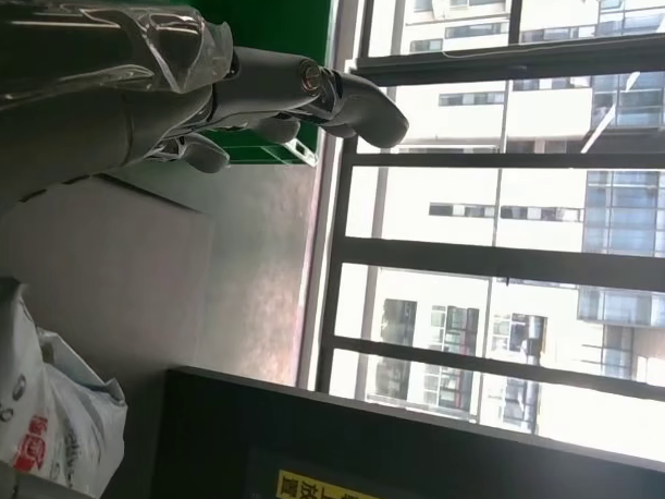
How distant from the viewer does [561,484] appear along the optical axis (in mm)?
291

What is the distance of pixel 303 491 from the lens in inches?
13.22

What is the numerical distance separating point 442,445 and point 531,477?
0.054 metres

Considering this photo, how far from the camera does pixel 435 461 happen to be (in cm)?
31.5

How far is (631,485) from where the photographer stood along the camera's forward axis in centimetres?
28.1

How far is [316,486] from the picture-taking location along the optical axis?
0.333 metres

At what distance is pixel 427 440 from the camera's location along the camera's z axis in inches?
12.57

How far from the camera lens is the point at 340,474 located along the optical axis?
1.082 feet

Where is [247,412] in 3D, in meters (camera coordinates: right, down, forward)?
(-0.067, 0.128, 0.362)

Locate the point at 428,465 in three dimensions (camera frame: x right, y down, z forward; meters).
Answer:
(0.063, 0.143, 0.316)

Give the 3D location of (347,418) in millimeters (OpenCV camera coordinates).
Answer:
(10, 121, 337)

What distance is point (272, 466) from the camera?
34.7 centimetres

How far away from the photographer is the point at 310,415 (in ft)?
1.135
